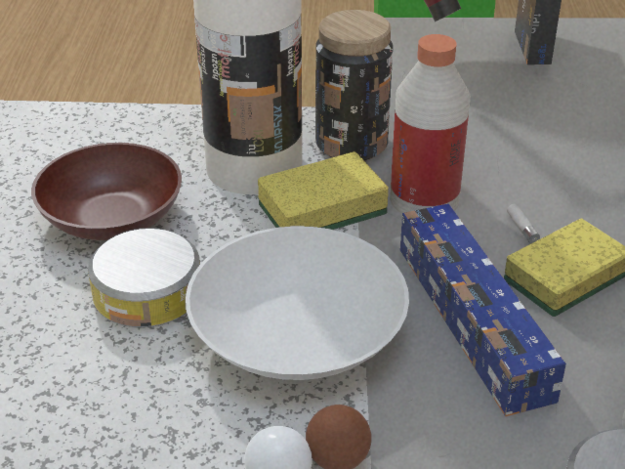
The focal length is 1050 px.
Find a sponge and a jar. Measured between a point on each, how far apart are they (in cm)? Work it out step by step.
Sponge: pixel (323, 193), depth ≈ 87.6 cm
Jar: pixel (353, 83), depth ≈ 90.7 cm
Difference in the image plane ≈ 10.0 cm
Depth difference = 90.7 - 87.6 = 3.1 cm
Distance = √(difference in the image plane² + depth difference²) = √(10.0² + 3.1²) = 10.5 cm
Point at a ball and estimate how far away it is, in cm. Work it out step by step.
Position in the image: (338, 437)
Edge pixels: (306, 436), (370, 436)
Apparent span = 370 - 306 = 64 px
Real span ≈ 4.1 cm
Distance from the camera = focal length × real span / apparent span = 1050 × 4.1 / 64 = 67.3 cm
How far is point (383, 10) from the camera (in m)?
2.07
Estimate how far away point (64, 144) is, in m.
0.99
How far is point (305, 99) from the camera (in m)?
2.34
